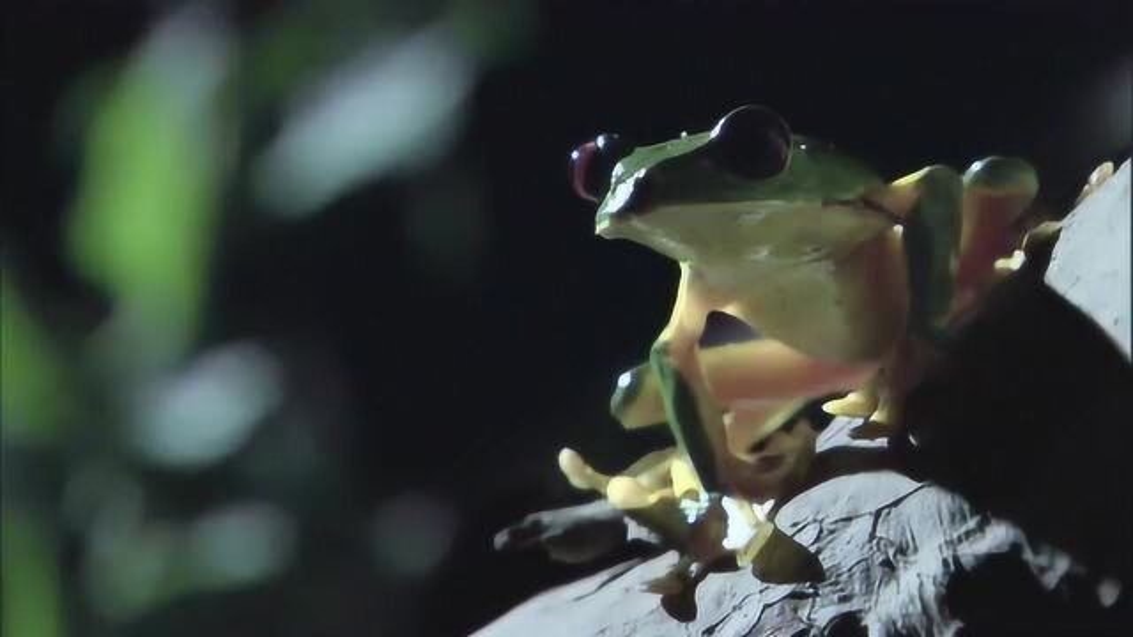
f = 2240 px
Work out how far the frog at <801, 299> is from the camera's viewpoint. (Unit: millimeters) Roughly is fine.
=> Approximately 245 mm
